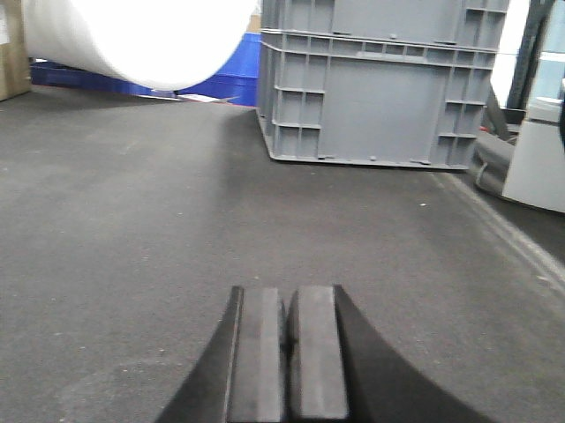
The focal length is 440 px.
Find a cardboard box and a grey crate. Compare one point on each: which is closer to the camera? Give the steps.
Cardboard box: pixel (14, 63), depth ≈ 115.3 cm
Grey crate: pixel (344, 100), depth ≈ 79.2 cm
Depths: 79.2 < 115.3
Closer: grey crate
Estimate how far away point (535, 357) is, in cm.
36.9
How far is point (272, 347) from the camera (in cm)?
8.3
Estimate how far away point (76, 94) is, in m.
1.284
